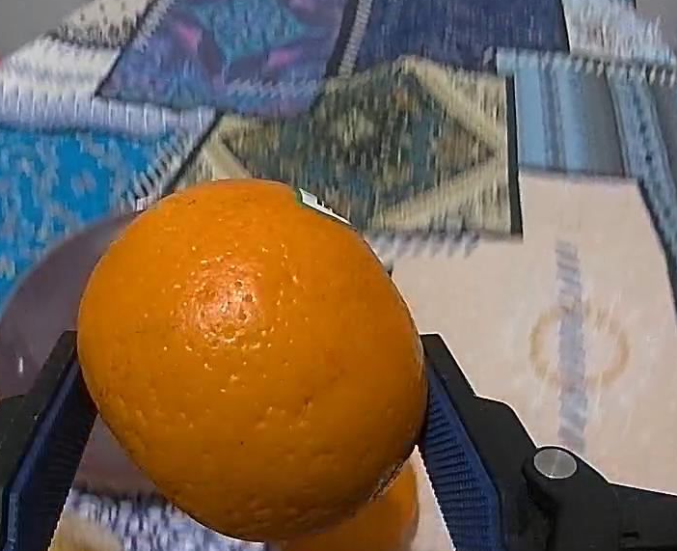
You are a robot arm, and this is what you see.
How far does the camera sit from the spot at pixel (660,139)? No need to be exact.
Roughly 41 centimetres from the viewpoint.

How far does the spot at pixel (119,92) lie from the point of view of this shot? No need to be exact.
The depth is 48 centimetres.

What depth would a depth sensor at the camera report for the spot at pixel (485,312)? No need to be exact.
Looks like 31 centimetres.

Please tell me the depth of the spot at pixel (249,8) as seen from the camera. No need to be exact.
Maybe 56 centimetres.

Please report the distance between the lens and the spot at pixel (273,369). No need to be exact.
It's about 8 centimetres away.

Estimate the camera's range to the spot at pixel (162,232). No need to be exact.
It's 9 centimetres away.

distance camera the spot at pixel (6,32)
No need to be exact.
140 centimetres, roughly.

